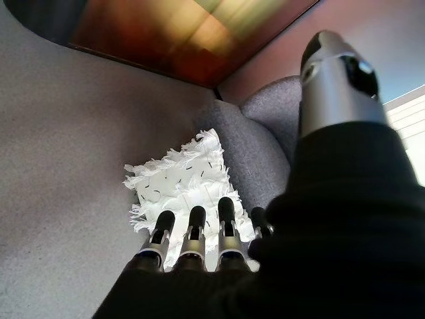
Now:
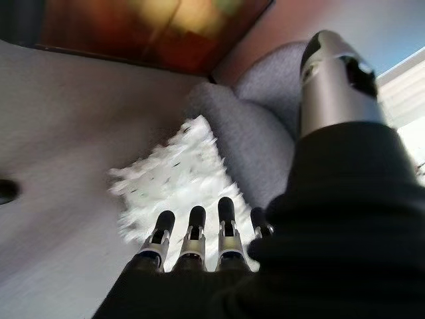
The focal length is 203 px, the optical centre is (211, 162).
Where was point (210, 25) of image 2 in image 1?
[222, 46]
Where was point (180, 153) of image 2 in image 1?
[193, 158]
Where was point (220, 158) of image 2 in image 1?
[225, 167]
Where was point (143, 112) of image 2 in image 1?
[155, 116]
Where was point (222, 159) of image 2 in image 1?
[226, 168]
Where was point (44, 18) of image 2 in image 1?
[80, 21]
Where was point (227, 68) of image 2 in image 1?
[231, 85]
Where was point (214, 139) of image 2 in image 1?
[222, 150]
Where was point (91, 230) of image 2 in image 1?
[103, 218]
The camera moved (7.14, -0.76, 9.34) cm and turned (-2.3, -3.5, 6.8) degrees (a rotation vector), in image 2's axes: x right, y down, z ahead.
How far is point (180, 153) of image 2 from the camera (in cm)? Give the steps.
Match in image 1: (193, 158)
Lens distortion: small
With the camera's turn undone = (193, 158) rotated by (2.3, 3.5, -6.8) degrees = (205, 151)
Shift in x = 205 - 180 = 25 px
Pixels from centre = 205 - 211 = -6 px
Depth = (focal length * move right - pixels from centre * move ahead) / shift = (203 * 7.14 - (-6) * 9.34) / 25 = (1449.42 - (-56.04)) / 25 = 1505.46 / 25 = 60.2 cm
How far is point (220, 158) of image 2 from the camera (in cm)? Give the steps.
Match in image 1: (225, 167)
Lens distortion: small
With the camera's turn undone = (225, 167) rotated by (2.3, 3.5, -6.8) degrees = (238, 156)
Shift in x = 238 - 220 = 18 px
Pixels from centre = 238 - 211 = 27 px
Depth = (focal length * move right - pixels from centre * move ahead) / shift = (203 * 7.14 - 27 * 9.34) / 18 = (1449.42 - 252.18) / 18 = 1197.24 / 18 = 66.5 cm
